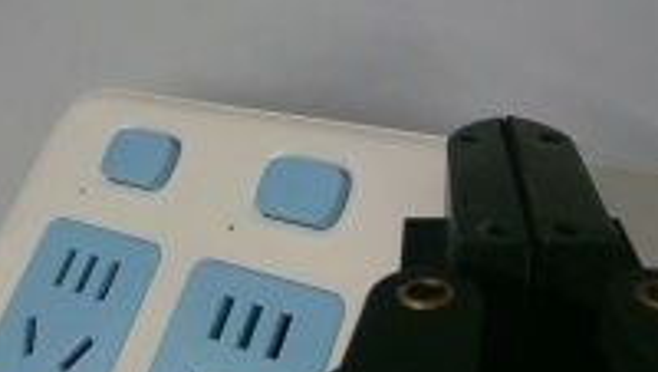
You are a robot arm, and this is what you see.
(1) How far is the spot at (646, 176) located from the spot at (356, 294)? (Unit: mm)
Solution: Around 50 millimeters.
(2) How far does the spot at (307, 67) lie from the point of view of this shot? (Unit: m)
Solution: It's 0.183 meters away.
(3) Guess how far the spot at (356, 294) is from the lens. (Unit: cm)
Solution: The depth is 12.0 centimeters.
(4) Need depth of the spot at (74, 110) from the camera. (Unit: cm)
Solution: 17.4 centimeters, roughly.
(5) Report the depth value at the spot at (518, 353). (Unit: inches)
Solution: 3.0 inches from the camera.
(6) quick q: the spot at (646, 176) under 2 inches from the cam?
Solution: no
